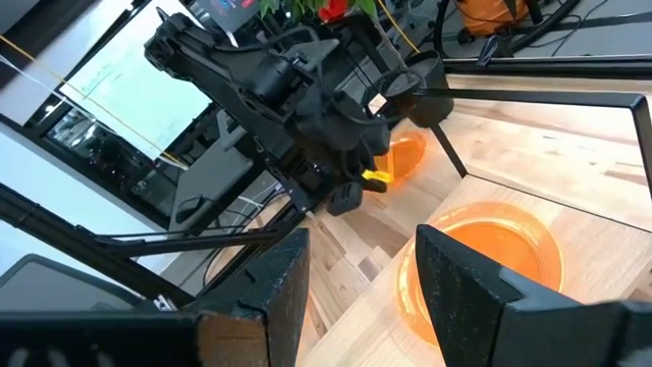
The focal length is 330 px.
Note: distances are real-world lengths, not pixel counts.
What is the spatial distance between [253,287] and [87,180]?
12.569ft

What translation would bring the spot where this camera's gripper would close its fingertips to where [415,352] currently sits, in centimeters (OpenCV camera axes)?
(6.6, 13.8, 19.7)

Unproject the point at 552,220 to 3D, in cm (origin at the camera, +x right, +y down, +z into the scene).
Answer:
(20.5, 3.4, 30.5)

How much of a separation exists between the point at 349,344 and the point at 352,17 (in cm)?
259.0

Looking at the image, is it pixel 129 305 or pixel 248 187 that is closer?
pixel 248 187

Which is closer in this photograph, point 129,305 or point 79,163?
point 129,305

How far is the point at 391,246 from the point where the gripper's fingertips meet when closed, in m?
0.388

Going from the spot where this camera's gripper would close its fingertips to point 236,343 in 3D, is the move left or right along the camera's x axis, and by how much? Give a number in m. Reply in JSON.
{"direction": "left", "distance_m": 0.024}

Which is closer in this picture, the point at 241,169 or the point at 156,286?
the point at 156,286

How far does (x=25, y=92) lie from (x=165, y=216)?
1.569 metres

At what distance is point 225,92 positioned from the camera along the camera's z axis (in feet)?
1.816

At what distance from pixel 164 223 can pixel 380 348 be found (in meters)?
3.624

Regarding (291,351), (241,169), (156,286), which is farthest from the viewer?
(241,169)

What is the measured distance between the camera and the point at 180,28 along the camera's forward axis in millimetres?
475

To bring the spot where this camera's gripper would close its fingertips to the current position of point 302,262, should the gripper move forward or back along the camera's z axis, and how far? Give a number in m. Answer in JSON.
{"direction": "back", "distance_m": 0.024}

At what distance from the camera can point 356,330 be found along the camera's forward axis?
366mm

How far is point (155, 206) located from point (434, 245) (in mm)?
3790

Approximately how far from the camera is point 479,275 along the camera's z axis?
70 mm

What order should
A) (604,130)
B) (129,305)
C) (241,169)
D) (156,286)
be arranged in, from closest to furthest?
(604,130) < (156,286) < (241,169) < (129,305)

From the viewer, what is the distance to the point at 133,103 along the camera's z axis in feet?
9.907

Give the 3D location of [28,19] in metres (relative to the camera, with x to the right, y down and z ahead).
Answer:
(-2.479, -1.331, 2.661)

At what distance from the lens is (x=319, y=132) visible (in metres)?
0.382

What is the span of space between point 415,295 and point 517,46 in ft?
7.529

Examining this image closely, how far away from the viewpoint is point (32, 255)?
5.195 feet

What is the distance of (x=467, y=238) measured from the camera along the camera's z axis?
1.149 feet

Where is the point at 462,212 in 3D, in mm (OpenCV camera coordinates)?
(148, 33, 379)

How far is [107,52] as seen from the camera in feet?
9.345
